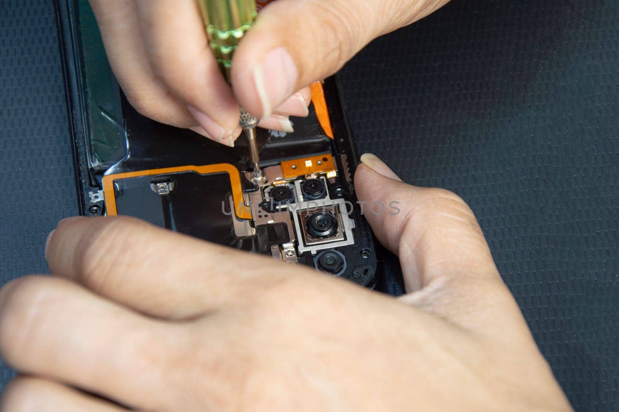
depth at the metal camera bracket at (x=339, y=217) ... 20.6 centimetres.
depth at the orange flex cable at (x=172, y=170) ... 20.8 centimetres.
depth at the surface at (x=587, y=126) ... 23.7 centimetres.
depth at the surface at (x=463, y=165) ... 23.1 centimetres.
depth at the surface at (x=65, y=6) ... 22.4 centimetres.
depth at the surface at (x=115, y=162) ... 20.8 centimetres.
